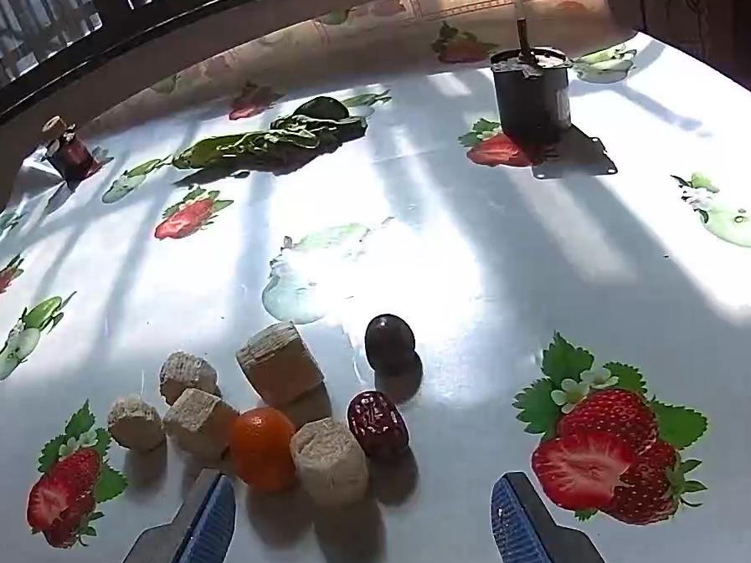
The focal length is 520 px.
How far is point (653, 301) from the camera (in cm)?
21.8
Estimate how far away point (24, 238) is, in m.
0.544
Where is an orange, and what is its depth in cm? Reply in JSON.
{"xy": [259, 437], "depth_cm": 19.3}
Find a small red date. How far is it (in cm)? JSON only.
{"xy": [375, 422], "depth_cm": 19.5}
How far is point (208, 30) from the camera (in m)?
1.079
